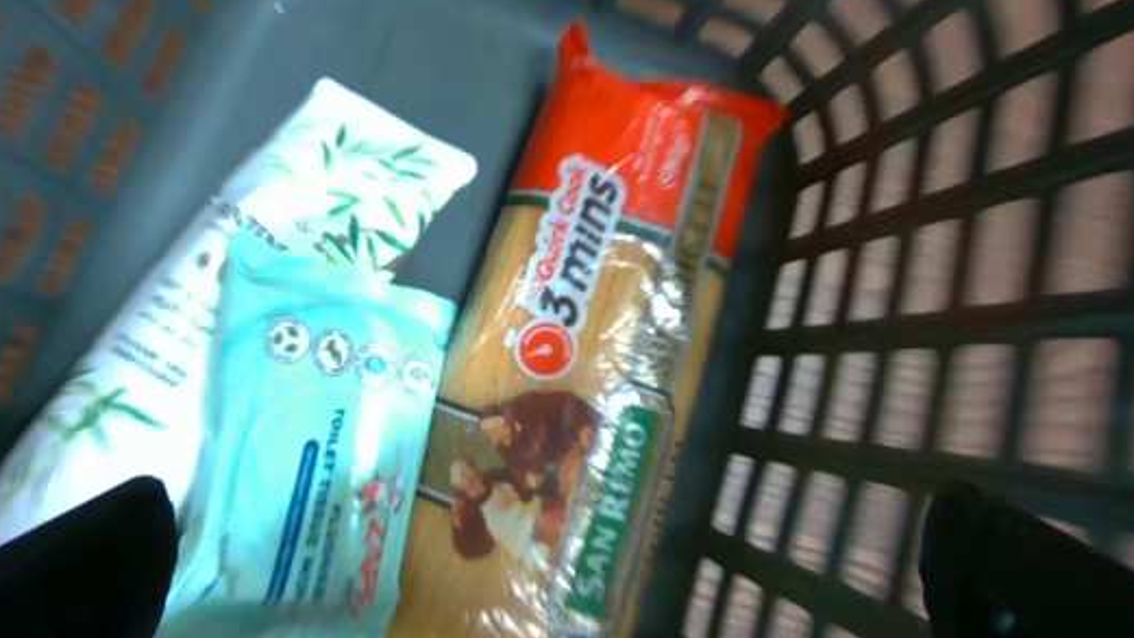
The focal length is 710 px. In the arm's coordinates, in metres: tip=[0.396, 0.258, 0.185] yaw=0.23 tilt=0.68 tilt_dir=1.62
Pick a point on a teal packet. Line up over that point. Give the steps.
Teal packet: pixel (329, 345)
Where the gripper would land: (475, 459)
Error right in the image ≈ -0.047 m
Error up in the image ≈ 0.036 m
Image right, in the arm's axes = (cos(yaw), sin(yaw)) = (cos(0.23), sin(0.23)) = (0.974, 0.228)
Image up, in the arm's axes = (-sin(yaw), cos(yaw)) = (-0.228, 0.974)
Move = error right × image right + error up × image up = -0.047 × (0.974, 0.228) + 0.036 × (-0.228, 0.974) = (-0.054, 0.024) m
Target = tip + move = (0.396, 0.258) + (-0.054, 0.024) = (0.342, 0.282) m
Length of the move = √((-0.054)² + 0.024²) = 0.059 m
Lined up already (within 0.02 m)? 0.059 ≥ 0.02, so no
